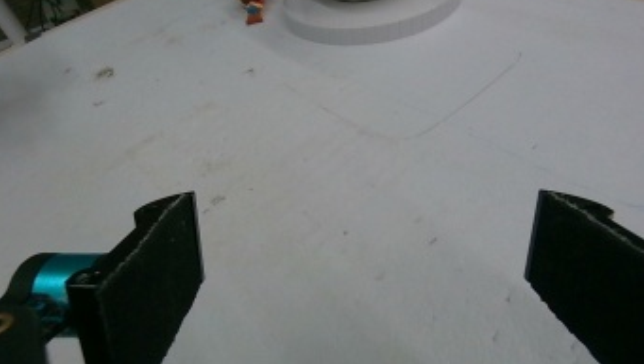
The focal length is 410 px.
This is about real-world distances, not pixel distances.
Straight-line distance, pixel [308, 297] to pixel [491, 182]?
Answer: 114mm
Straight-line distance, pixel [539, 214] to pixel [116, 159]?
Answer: 281mm
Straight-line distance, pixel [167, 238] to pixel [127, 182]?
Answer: 212mm
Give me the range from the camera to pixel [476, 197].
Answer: Its depth is about 213mm.
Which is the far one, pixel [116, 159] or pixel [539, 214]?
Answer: It's pixel [116, 159].
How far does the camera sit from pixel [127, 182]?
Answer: Its depth is about 272mm.
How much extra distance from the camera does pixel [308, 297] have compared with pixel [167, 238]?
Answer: 104mm more distance.
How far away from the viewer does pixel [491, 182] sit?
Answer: Close to 218mm.
